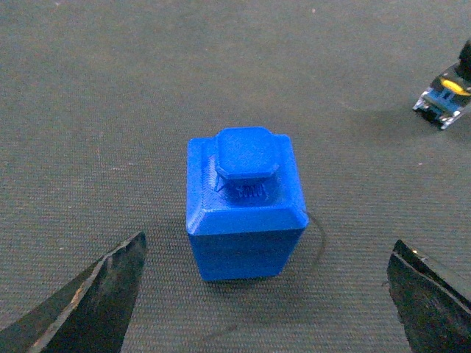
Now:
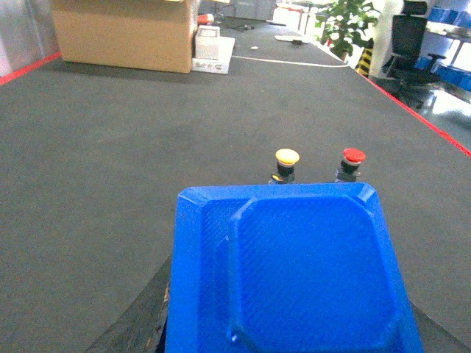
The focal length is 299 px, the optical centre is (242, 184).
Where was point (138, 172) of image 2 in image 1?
[129, 78]
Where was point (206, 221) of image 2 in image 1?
moved
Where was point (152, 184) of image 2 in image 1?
[157, 105]
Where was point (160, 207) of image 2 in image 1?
[175, 164]
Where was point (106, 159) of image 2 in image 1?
[66, 51]
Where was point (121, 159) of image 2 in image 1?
[97, 49]
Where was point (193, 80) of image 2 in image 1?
out of view
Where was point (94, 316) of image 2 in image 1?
out of view
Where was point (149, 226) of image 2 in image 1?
[150, 220]
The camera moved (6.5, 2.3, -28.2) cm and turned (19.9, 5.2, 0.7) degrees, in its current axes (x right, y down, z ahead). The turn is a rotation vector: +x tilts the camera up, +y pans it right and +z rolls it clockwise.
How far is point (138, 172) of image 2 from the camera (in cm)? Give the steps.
In image 1: (129, 78)
Lens distortion: small
Corrected for the turn = (129, 78) rotated by (-19.9, -5.2, -0.7) degrees = (104, 186)
Parallax in x = 104 − 138 = -34 px
Pixels from centre = 104 − 242 = -138 px
Depth = (focal length × move right − pixels from centre × move ahead) ÷ parallax = (299 × 6.5 − (-138) × (-28.2)) ÷ (-34) = (1943.5 − 3891.6) ÷ (-34) = -1948.1 ÷ (-34) = 57.3 cm
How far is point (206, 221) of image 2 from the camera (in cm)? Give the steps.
In image 1: it moved, so can't triangulate
Depth by eye ≈ 6.6 cm
